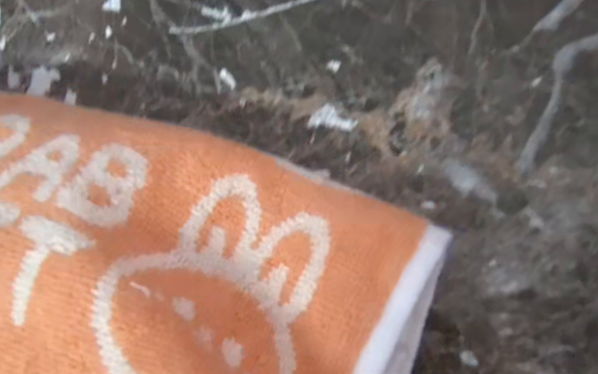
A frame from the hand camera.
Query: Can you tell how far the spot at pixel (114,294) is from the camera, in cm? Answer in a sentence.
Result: In this image, the depth of the spot at pixel (114,294) is roughly 11.1 cm.
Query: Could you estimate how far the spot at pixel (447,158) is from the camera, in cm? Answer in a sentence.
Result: Along the camera's viewing axis, the spot at pixel (447,158) is 15.1 cm out.
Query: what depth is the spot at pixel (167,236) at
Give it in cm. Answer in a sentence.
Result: The spot at pixel (167,236) lies at roughly 12.6 cm from the camera.
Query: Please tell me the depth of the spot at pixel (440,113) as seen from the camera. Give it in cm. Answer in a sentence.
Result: The distance between the lens and the spot at pixel (440,113) is 15.4 cm.
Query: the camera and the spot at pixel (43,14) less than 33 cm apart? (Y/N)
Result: Y
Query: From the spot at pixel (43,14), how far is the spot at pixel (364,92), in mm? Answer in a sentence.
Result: Measured in 3D, the distance from the spot at pixel (43,14) to the spot at pixel (364,92) is 121 mm.
